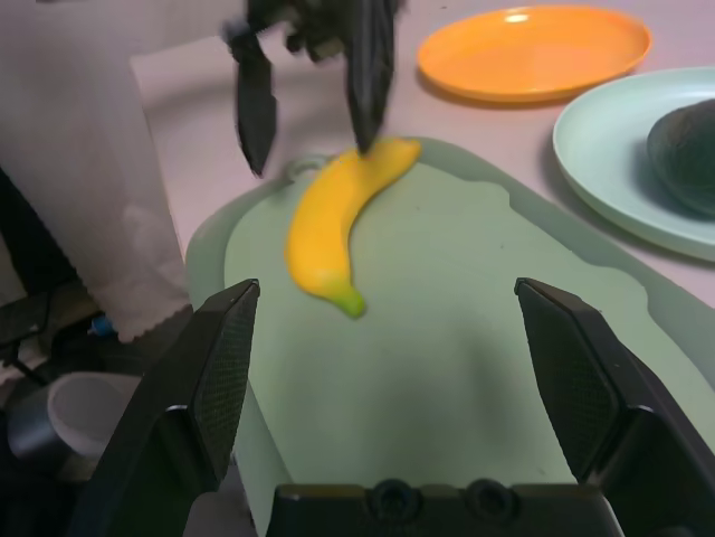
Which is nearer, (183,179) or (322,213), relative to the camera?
(322,213)

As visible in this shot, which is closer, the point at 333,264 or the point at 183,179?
the point at 333,264

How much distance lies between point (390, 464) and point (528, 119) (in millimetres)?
286

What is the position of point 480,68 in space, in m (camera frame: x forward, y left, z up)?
(0.412, -0.122, 0.187)

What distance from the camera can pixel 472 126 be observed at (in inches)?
13.85

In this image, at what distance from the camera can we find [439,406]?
198mm

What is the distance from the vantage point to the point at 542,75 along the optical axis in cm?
38.5

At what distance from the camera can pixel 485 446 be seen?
182mm

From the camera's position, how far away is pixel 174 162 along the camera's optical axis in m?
0.389

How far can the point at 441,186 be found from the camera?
0.305 metres

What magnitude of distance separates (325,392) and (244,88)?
182 millimetres

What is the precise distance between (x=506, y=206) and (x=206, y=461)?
0.242 meters

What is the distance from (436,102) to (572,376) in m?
0.345

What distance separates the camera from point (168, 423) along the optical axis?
7.8 cm

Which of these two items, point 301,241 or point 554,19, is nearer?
point 301,241

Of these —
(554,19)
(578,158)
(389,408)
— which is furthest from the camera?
(554,19)

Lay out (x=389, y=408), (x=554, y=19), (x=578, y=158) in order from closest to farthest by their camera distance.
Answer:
(x=389, y=408), (x=578, y=158), (x=554, y=19)

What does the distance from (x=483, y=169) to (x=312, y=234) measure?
139mm

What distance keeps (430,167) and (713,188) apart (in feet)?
0.540

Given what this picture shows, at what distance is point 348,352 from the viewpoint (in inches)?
8.96

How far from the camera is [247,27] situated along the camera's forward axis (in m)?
0.260

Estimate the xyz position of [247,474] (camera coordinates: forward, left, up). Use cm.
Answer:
(19.6, 4.7, -9.3)

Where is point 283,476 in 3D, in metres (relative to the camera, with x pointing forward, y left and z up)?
(0.192, 0.030, -0.091)
